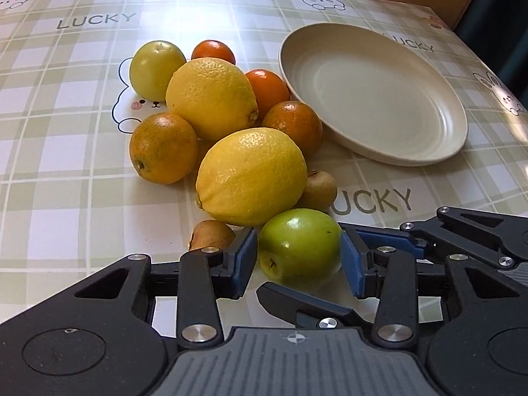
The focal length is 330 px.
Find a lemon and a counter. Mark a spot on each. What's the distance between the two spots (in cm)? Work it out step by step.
Lemon: at (252, 181), depth ≈ 17.0 cm
Counter: at (37, 167), depth ≈ 17.9 cm
Gap across the image ≈ 15.6 cm
Depth gap = 17.9 - 17.0 = 0.9 cm
Straight-line distance = sqrt(gap across the image^2 + depth gap^2) = sqrt(15.6^2 + 0.9^2) = 15.6 cm
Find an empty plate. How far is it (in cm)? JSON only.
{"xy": [374, 97], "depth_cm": 32.0}
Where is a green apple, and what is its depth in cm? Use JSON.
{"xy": [298, 247], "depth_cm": 14.9}
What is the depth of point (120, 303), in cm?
6.5
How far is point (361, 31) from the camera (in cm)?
36.1
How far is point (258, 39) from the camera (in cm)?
34.1
